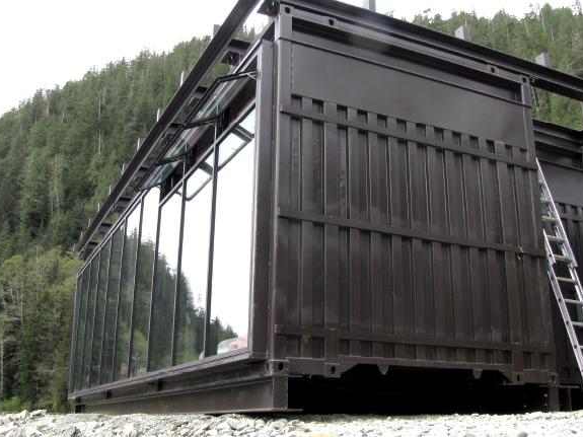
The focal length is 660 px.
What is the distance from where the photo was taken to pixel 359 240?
543 cm

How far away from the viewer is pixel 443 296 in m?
5.75

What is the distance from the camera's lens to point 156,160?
822cm

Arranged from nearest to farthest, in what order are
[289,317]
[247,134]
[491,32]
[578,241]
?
[289,317], [247,134], [578,241], [491,32]

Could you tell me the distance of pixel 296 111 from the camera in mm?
5418

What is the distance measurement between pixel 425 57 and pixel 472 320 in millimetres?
2525

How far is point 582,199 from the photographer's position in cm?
867

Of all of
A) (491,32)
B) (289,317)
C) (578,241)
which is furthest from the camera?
(491,32)

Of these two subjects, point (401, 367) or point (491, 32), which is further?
point (491, 32)

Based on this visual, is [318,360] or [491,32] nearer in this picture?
[318,360]

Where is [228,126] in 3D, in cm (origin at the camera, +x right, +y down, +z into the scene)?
(-60, -89, 637)

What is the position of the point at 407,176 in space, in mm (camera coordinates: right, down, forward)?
(1031, -371, 5894)

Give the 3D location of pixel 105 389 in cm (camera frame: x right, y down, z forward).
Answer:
(-282, 260, 1013)

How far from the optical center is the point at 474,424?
404cm

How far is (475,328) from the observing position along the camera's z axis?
19.1ft

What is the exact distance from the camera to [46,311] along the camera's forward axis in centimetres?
4414

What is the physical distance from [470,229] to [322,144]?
5.51 feet

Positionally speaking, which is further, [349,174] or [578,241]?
[578,241]

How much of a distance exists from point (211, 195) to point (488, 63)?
3117 mm

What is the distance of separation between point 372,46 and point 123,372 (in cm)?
574

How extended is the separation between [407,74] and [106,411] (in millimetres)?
7702

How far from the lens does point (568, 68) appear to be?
5554 cm

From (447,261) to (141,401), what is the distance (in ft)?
15.1
